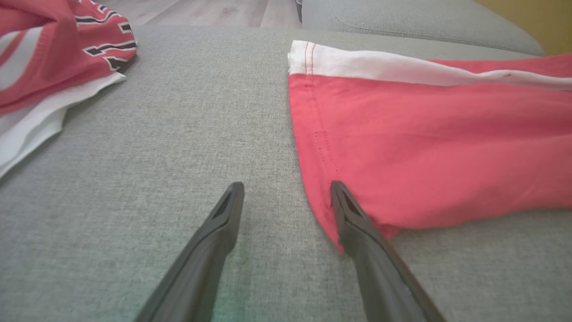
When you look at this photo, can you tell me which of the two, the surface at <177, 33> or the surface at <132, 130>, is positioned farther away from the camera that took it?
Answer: surface at <177, 33>
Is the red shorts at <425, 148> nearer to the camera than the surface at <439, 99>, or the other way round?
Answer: red shorts at <425, 148>
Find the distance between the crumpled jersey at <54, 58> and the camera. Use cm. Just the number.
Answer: 12.9
